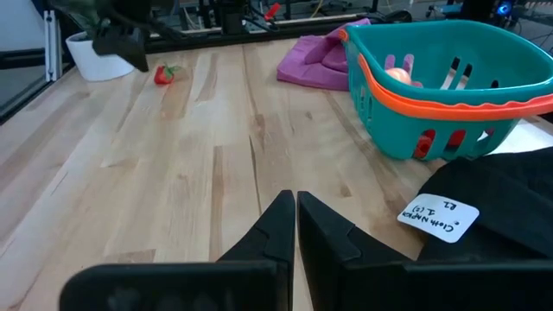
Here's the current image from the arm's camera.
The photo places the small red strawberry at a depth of 50.0 centimetres.
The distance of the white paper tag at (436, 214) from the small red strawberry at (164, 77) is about 46.6 centimetres.
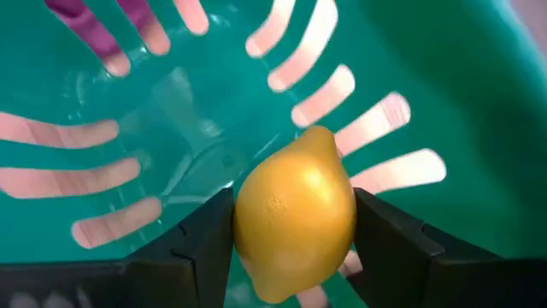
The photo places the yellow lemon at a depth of 8.6 centimetres.
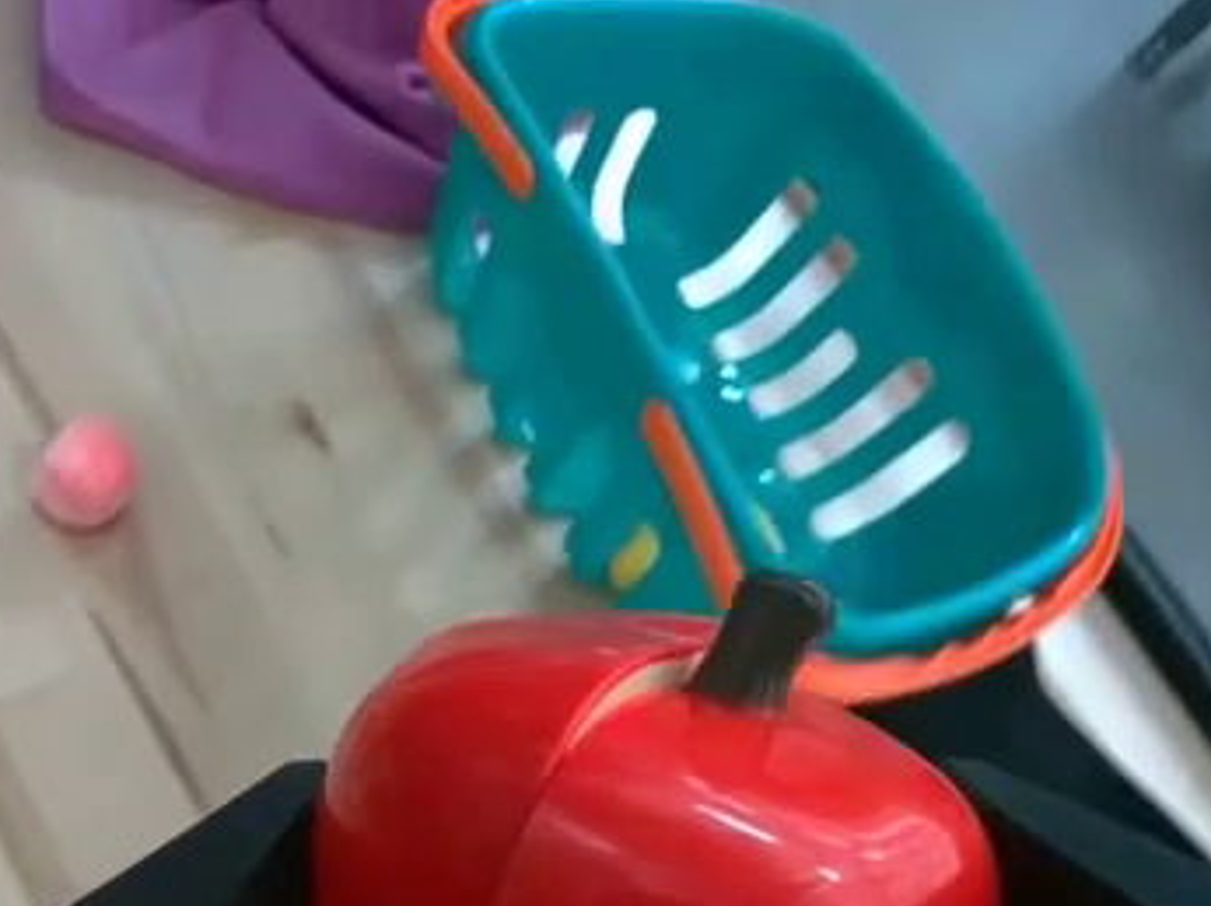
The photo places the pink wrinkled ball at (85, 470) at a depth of 29.4 centimetres.
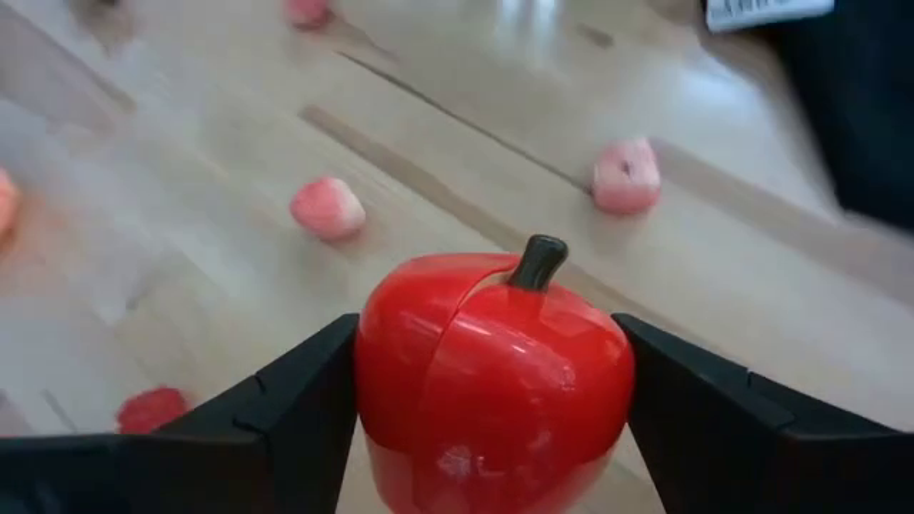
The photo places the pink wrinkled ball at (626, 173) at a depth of 18.8 centimetres.
